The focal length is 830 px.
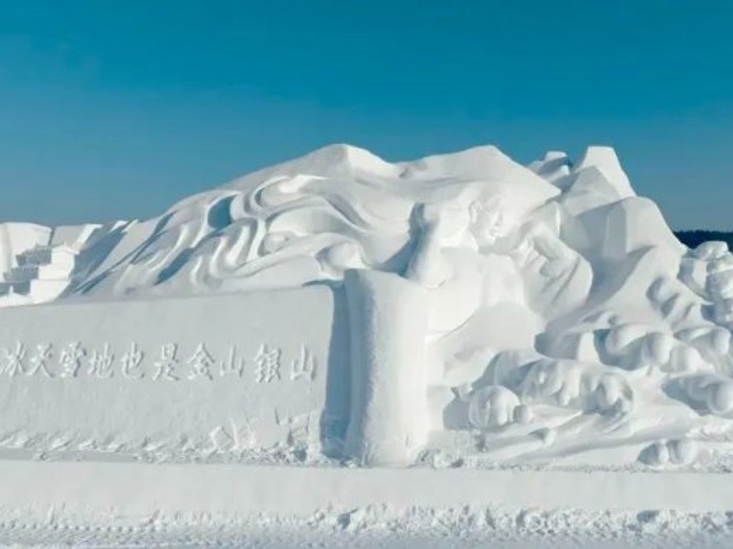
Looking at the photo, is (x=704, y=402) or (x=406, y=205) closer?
(x=704, y=402)

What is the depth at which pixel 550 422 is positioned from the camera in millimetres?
6109

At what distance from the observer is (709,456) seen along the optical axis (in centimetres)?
589

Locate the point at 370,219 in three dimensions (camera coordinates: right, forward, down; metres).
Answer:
(0.04, 7.29, -0.48)

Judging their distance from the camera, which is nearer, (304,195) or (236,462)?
(236,462)

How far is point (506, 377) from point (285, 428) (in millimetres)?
1749

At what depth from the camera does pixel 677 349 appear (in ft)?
21.2

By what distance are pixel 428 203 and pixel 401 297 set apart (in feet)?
4.02

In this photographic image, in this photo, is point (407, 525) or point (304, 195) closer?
point (407, 525)

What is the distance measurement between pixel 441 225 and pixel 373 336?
1299 millimetres

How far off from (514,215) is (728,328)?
6.68 feet

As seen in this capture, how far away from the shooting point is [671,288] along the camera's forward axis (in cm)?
709

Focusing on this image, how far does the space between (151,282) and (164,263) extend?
0.82ft

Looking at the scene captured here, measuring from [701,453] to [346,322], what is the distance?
269cm

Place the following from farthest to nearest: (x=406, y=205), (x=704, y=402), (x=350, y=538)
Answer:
(x=406, y=205) → (x=704, y=402) → (x=350, y=538)

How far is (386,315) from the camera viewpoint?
19.8 feet

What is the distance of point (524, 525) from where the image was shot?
17.9 feet

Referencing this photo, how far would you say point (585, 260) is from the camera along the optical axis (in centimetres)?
754

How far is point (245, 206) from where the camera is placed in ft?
25.6

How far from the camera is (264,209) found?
25.2 ft

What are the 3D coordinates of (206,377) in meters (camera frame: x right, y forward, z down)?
(-1.25, 6.45, 0.80)

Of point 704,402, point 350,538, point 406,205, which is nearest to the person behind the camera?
point 350,538

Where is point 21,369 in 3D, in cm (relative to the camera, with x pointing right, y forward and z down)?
(-291, 694, 80)
